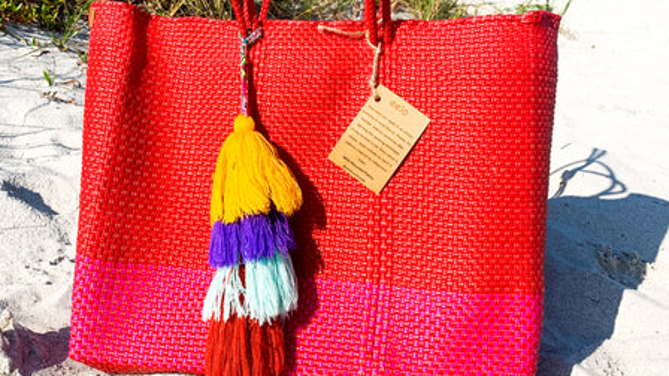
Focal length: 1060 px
How long would a straight line from the purple tassel seen at [250, 239] to the red tassel seen at [244, 352] be? -> 0.099m.
Width across the yellow tassel seen at [251, 176], please. -> 0.085m.
How long is the purple tassel seen at [250, 239], measured along its longest visible side? -> 0.070m.
